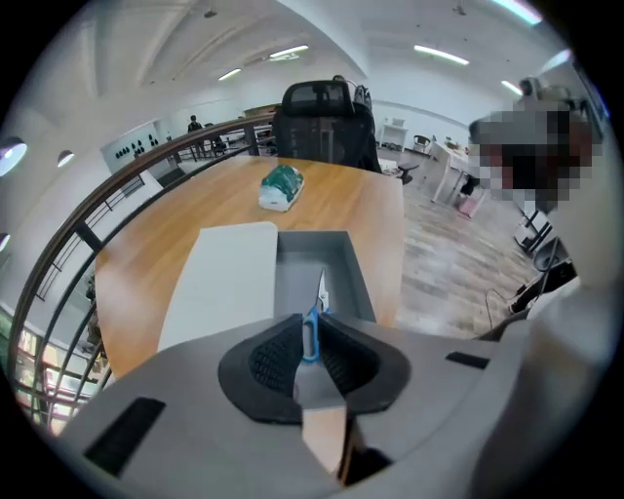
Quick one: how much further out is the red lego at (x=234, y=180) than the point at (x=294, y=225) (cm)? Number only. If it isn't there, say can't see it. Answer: can't see it
Checking: how far is the point at (x=313, y=303) from my camera right now (cm)? Number only. Answer: 22.5
Give the depth of the black office chair at (x=328, y=121) relative to the camera. (in cm) Number only. If it isn't there, say can't see it. Answer: 57.7
Is the camera closer to the point at (x=389, y=123) than to the point at (x=300, y=160)? Write 1 for yes and 0 for no. Answer: 0
